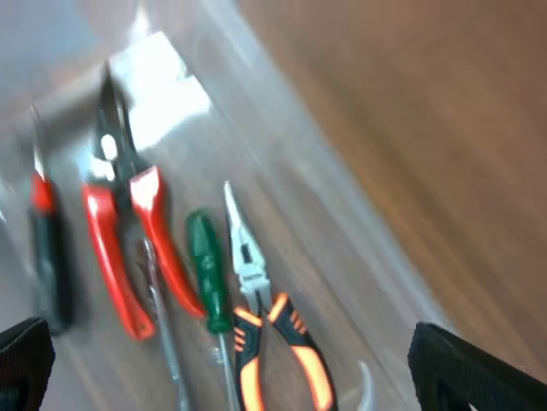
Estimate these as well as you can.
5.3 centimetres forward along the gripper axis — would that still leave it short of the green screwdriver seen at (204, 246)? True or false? True
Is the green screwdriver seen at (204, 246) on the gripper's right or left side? left
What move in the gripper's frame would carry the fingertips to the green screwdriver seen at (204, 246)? 1.6 centimetres to the left; 4.5 centimetres down; 12.2 centimetres forward
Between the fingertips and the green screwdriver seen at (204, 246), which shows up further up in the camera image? The green screwdriver seen at (204, 246)
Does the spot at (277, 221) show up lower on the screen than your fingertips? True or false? False
